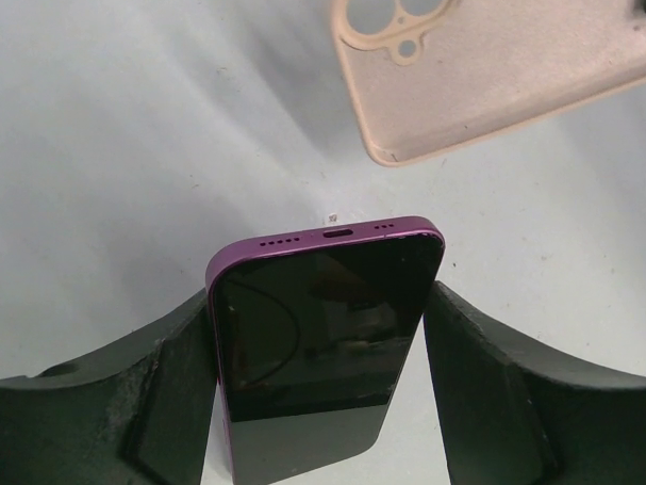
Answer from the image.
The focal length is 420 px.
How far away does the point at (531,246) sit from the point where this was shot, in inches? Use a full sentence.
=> The point at (531,246) sits 10.1 inches from the camera.
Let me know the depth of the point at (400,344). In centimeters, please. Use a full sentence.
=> The estimated depth of the point at (400,344) from the camera is 14.4 centimeters.
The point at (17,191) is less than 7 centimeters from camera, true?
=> no
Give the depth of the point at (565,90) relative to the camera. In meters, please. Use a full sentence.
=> Seen from the camera, the point at (565,90) lies at a depth of 0.147 meters.
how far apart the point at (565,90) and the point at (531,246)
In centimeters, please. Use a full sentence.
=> In the real scene, the point at (565,90) and the point at (531,246) are separated by 13.1 centimeters, point to point.
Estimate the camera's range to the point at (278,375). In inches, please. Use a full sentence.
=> The point at (278,375) has a depth from the camera of 5.4 inches.
